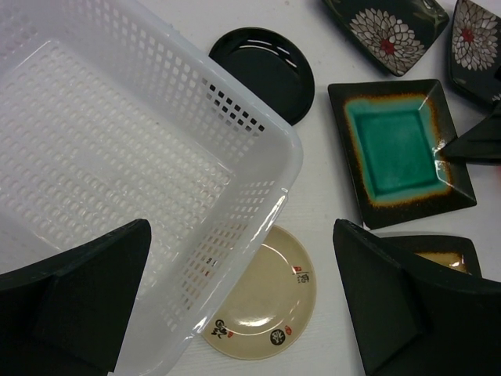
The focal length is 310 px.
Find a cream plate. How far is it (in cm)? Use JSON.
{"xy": [262, 294], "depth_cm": 35.5}
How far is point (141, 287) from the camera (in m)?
0.322
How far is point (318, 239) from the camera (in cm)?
39.3
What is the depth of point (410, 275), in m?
0.079
